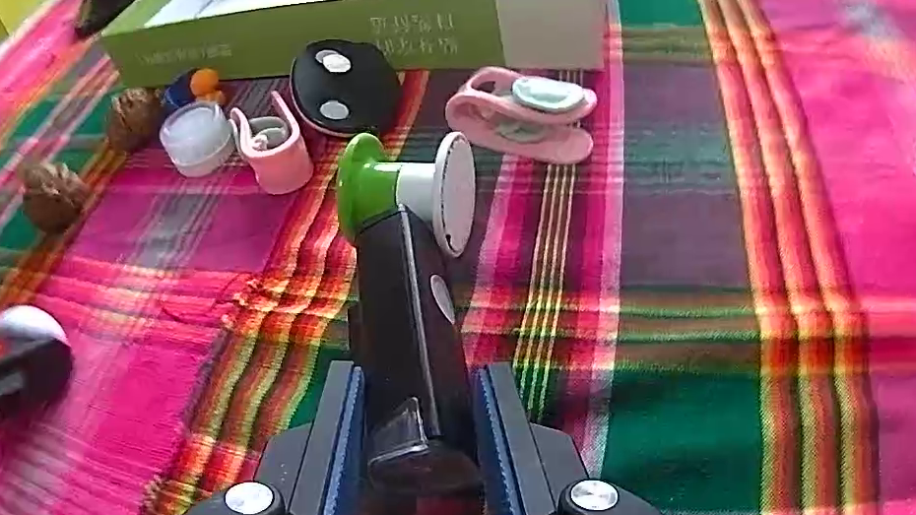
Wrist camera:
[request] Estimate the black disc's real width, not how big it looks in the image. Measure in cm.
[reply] Something like 4.2 cm.
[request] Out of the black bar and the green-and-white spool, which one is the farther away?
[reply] The green-and-white spool is deeper.
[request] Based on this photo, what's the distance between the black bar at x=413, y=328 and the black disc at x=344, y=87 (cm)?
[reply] approx 12.1 cm
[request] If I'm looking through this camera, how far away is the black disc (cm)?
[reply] Its depth is about 21.9 cm.
